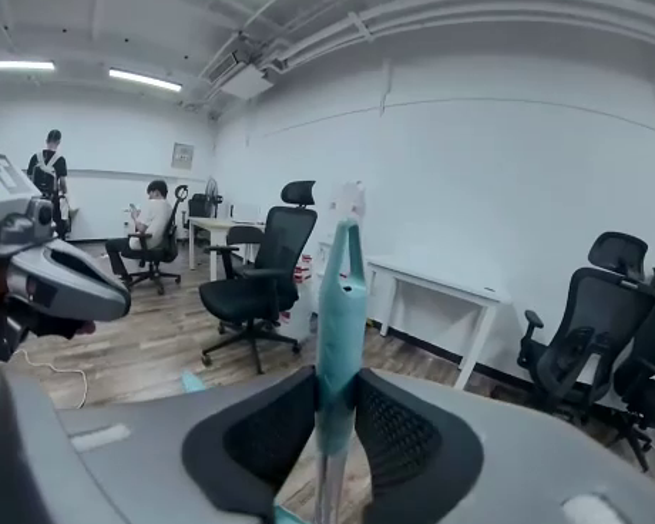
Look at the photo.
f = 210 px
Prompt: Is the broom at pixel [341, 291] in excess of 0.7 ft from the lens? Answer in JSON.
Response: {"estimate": false}

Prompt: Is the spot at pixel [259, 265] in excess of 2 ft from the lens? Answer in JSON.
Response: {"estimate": true}

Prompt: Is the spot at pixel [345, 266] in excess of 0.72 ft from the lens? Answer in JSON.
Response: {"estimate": false}

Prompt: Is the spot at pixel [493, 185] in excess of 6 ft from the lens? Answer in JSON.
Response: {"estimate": false}

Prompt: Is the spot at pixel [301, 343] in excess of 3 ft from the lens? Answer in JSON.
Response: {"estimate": true}

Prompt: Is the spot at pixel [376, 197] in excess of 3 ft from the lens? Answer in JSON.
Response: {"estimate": true}

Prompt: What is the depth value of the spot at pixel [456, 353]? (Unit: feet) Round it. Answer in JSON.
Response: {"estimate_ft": 5}

